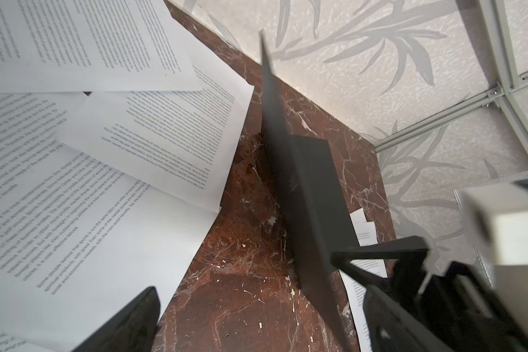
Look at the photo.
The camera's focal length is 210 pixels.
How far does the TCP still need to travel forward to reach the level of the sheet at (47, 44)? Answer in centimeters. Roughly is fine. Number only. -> 24
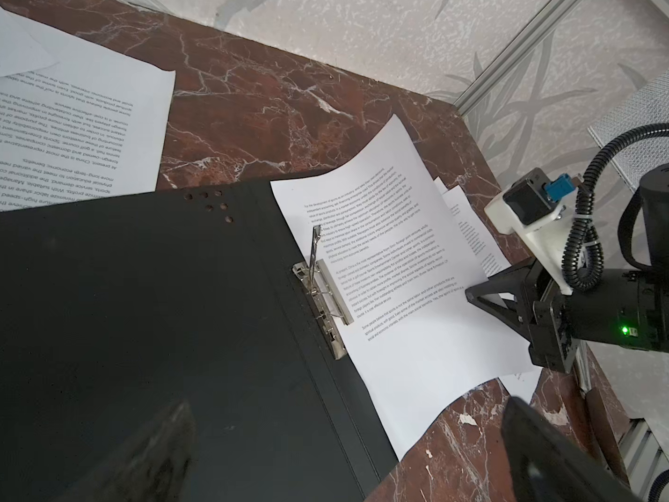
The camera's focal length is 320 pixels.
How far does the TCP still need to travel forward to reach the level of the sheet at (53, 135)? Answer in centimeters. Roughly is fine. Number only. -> 22
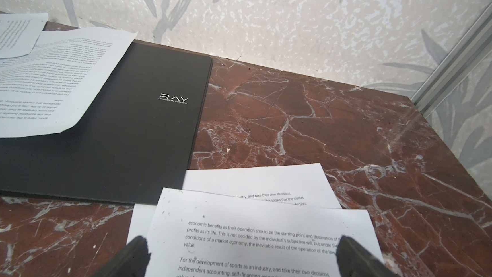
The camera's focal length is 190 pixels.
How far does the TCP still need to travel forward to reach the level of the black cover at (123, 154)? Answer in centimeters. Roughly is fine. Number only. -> 12
